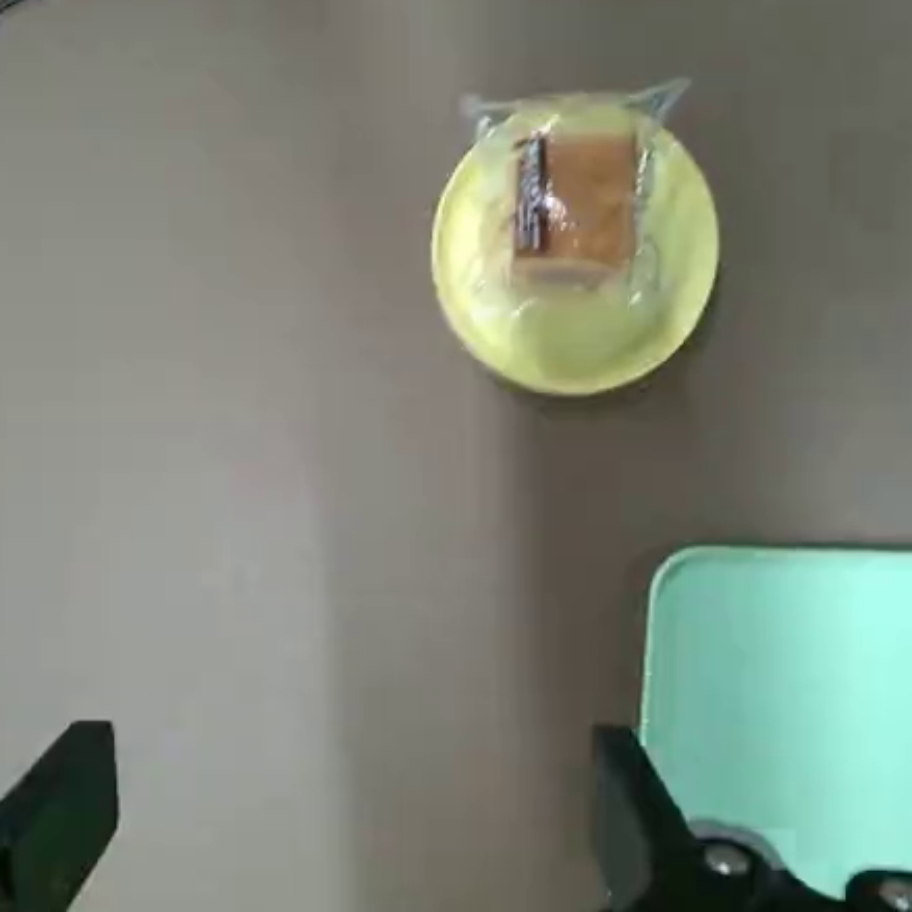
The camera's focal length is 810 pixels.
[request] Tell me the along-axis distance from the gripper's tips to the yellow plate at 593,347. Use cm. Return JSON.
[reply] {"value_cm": 40.1}
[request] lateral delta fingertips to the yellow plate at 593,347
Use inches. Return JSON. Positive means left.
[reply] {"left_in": -5.1}
